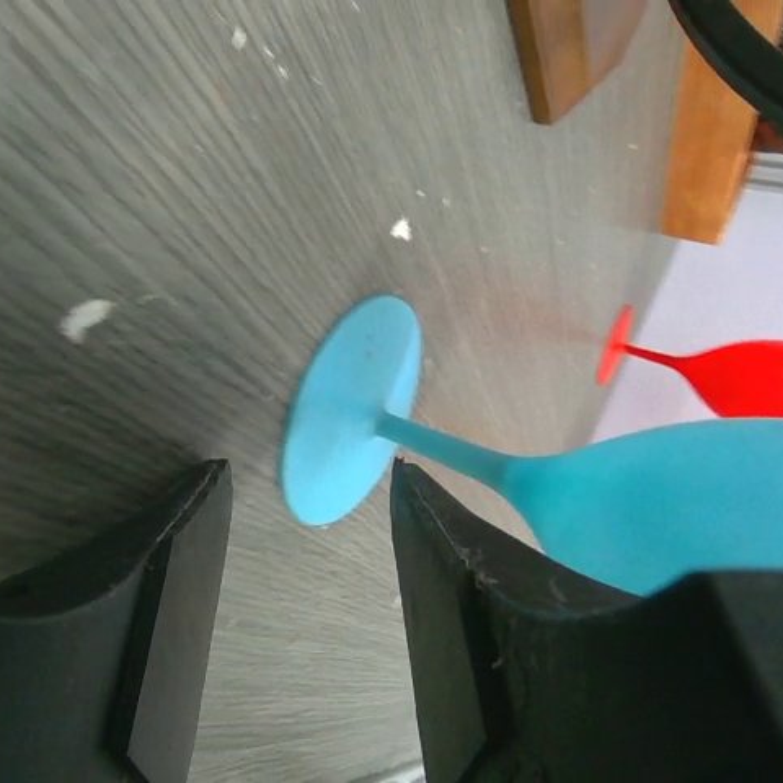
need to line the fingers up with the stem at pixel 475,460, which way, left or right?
Right.
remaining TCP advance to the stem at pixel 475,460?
Around 16 millimetres.
